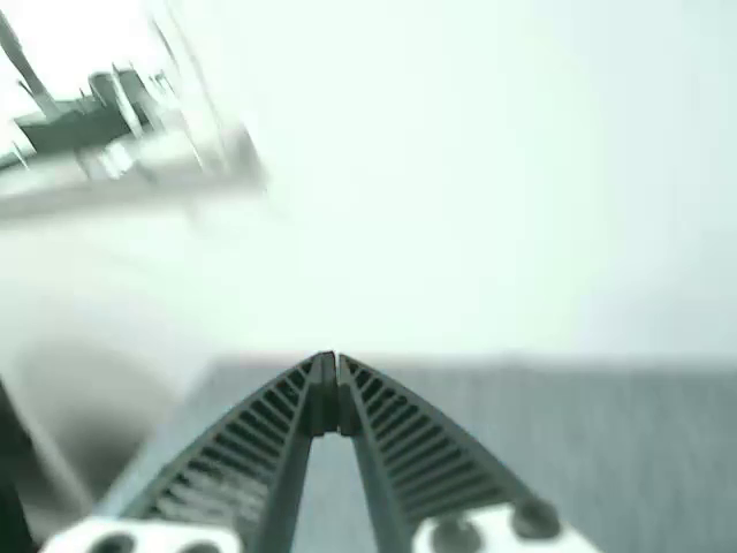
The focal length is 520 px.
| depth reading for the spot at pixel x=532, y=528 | 7.3 cm. |
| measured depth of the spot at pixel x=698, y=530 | 33.6 cm. |
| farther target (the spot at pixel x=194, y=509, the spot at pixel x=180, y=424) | The spot at pixel x=180, y=424. |
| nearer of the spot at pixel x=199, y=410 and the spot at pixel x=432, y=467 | The spot at pixel x=432, y=467. |
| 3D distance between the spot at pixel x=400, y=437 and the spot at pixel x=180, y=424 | 55.7 cm. |
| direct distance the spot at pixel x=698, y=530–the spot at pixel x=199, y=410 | 48.5 cm. |
